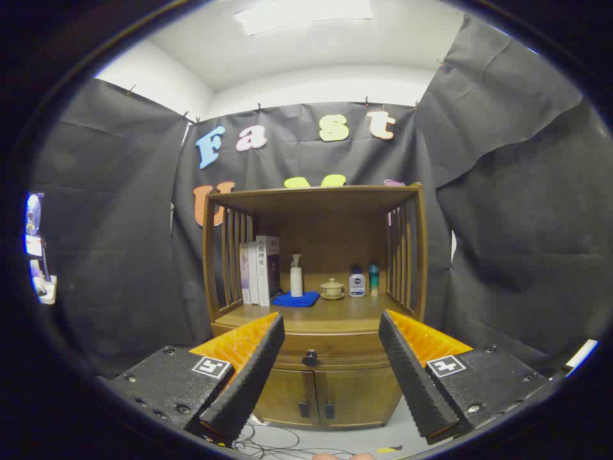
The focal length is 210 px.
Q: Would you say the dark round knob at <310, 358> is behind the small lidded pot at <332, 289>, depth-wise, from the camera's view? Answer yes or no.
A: No
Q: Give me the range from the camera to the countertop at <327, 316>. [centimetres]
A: 53.8
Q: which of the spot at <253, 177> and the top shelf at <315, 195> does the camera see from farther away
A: spot at <253, 177>
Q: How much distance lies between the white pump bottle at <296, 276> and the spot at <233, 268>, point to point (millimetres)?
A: 238
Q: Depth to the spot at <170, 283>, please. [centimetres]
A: 103.6
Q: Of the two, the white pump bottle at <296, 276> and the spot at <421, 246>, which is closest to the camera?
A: spot at <421, 246>
